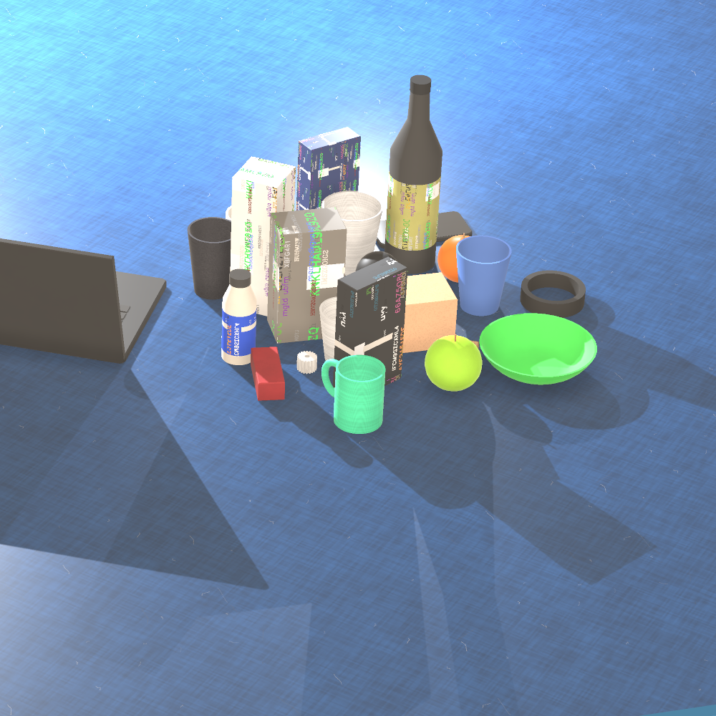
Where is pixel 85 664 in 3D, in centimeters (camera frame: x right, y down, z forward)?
(-32.4, 36.4, 326.2)

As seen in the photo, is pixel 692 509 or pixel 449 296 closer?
pixel 692 509

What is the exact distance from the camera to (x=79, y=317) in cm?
375.6

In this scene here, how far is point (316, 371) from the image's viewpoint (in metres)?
3.81

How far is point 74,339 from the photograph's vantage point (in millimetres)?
3793

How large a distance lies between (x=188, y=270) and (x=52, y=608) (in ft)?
2.67

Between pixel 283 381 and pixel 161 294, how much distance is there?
312 millimetres

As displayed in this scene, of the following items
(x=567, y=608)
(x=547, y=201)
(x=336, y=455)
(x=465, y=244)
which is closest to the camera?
(x=567, y=608)

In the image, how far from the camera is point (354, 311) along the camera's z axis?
3.68 m

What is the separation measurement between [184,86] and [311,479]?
1.12 m

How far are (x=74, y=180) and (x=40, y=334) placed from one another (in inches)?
19.51

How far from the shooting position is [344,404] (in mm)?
3674

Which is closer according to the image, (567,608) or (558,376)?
(567,608)

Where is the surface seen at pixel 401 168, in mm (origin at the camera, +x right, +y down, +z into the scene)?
(62, -273, 3956)

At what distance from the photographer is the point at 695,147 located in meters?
4.41

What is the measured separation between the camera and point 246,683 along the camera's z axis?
10.649ft

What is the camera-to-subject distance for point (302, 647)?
330.6 cm

